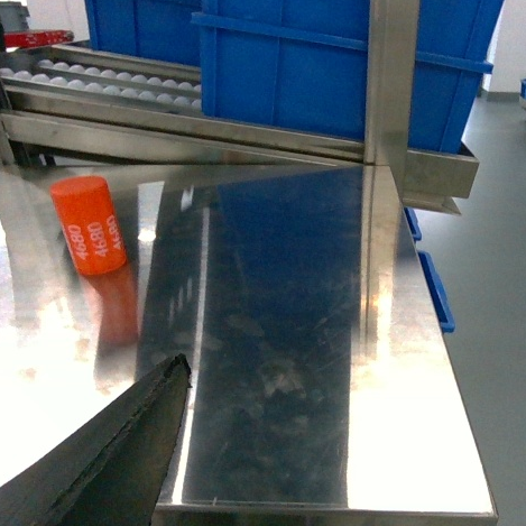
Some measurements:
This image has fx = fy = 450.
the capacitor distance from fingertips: 379 mm
